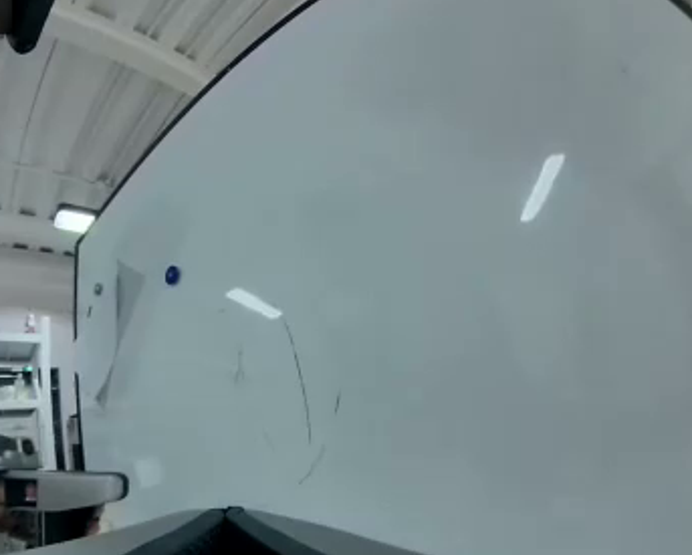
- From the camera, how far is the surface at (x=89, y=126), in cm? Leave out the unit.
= 137.0
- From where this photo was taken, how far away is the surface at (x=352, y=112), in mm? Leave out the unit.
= 367
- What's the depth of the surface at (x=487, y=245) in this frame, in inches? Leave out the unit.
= 10.7
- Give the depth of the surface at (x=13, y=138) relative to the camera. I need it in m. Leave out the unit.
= 1.091
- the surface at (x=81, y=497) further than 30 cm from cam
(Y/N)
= N
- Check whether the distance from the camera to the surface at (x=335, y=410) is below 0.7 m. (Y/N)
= Y
